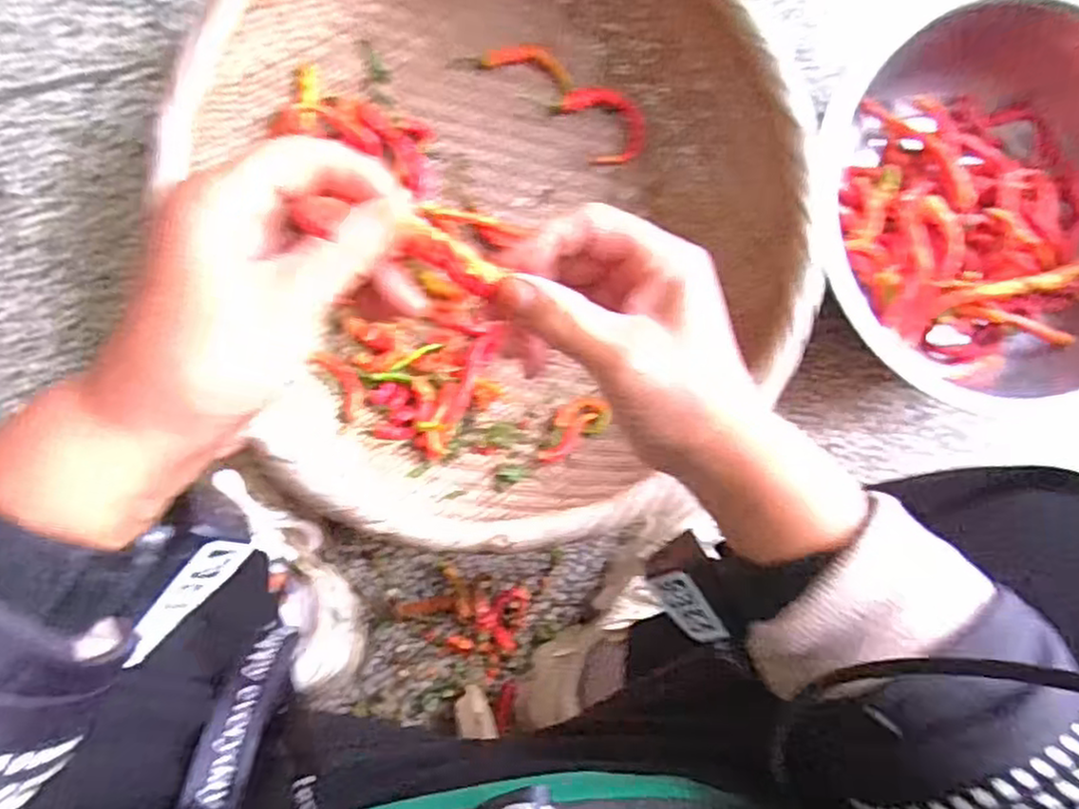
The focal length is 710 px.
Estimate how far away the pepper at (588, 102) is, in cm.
65.7
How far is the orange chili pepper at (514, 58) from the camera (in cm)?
65.1
